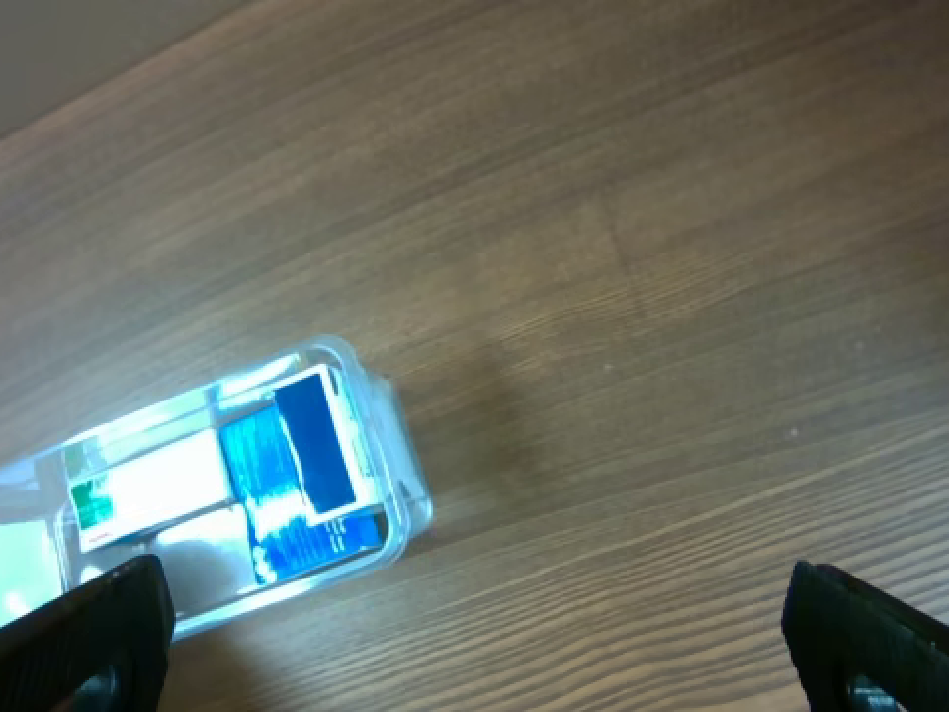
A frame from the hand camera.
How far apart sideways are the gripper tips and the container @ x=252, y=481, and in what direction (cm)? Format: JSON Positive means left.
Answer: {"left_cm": 16.2}
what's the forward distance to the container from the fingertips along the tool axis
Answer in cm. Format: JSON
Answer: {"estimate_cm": 27.6}
